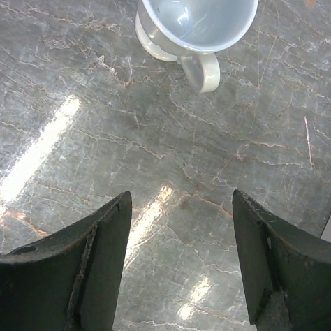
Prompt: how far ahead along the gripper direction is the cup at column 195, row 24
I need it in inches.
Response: about 7.1 inches

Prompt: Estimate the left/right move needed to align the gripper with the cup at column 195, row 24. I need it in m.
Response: 0.012 meters to the right

